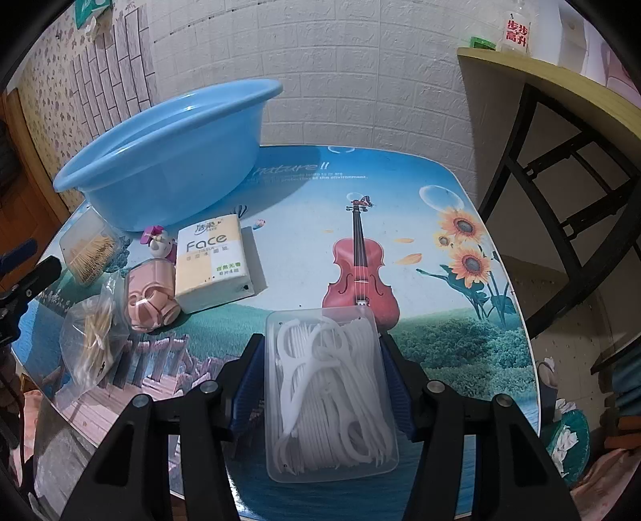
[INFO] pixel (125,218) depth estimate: 15.6 centimeters.
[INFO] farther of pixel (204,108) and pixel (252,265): Pixel (204,108).
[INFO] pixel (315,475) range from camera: 7.2 centimeters.
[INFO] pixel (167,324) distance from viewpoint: 12.5 centimeters.
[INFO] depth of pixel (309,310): 11.7 centimeters.
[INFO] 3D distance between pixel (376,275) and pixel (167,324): 13.5 centimeters.
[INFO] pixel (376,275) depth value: 15.7 centimeters.
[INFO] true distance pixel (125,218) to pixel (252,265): 12.7 centimeters.
